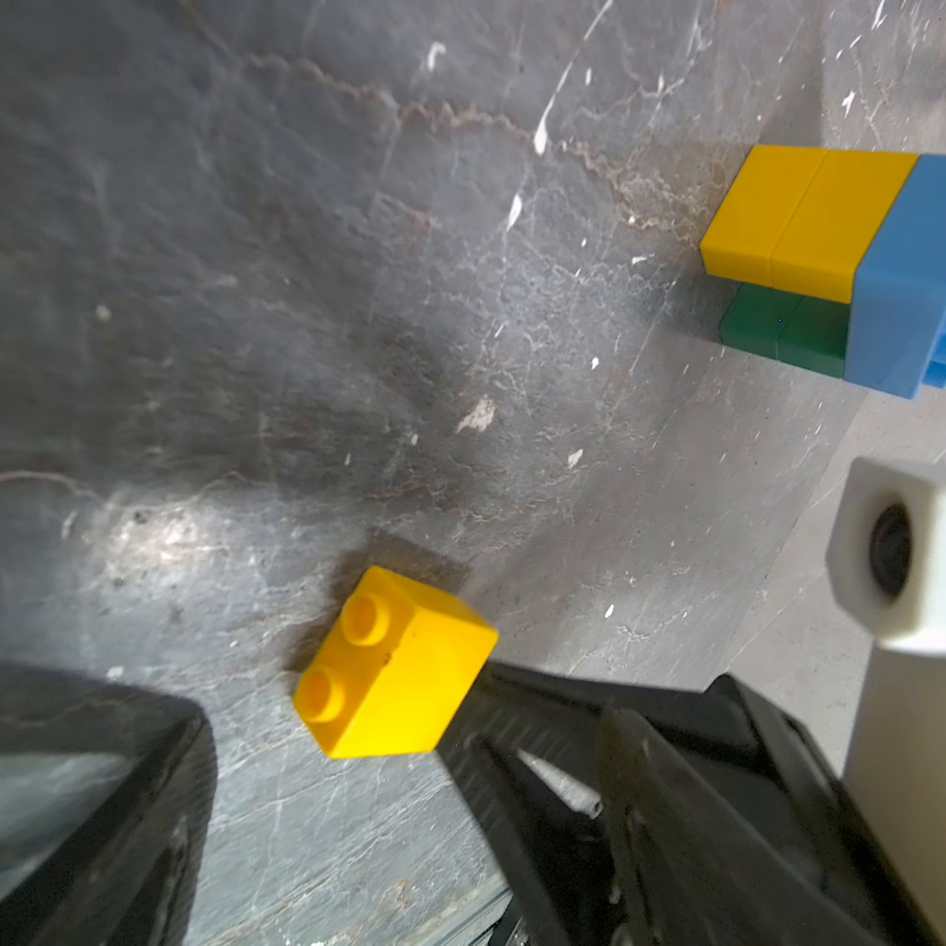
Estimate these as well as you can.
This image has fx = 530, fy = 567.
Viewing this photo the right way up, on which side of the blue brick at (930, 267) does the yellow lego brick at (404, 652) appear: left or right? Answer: Left.
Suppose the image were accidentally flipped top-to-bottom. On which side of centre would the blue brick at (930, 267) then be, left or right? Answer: Right.
